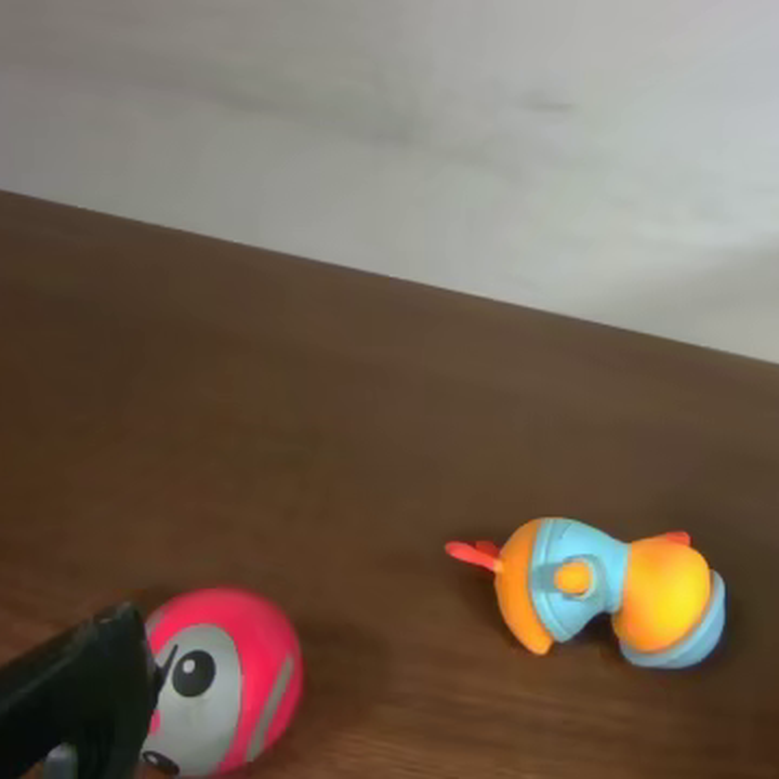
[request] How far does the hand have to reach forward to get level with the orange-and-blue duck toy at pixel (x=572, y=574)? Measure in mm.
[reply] Looks like 150 mm.
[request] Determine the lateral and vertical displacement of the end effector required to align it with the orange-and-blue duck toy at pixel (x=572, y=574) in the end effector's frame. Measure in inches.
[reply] It's 1.2 in to the right and 4.6 in down in the gripper's frame.
